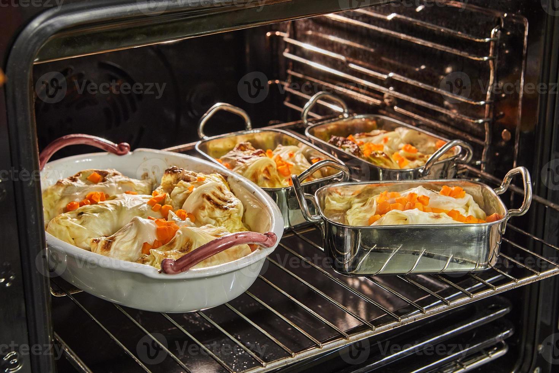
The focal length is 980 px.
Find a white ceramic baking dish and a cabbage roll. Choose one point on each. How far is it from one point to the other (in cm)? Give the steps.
White ceramic baking dish: pixel (145, 276), depth ~ 102.6 cm
Cabbage roll: pixel (100, 219), depth ~ 115.2 cm
Difference across the image ~ 9.0 cm
Depth difference = 115.2 - 102.6 = 12.6 cm
Total distance = sqrt(difference across the image**2 + depth difference**2) = sqrt(9.0**2 + 12.6**2) = 15.5 cm
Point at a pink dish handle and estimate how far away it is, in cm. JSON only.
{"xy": [217, 249], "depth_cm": 100.4}
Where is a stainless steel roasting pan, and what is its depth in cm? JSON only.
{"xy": [414, 238], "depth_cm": 113.5}
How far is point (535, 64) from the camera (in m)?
1.261
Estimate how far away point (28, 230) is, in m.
0.929
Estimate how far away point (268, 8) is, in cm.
101.9
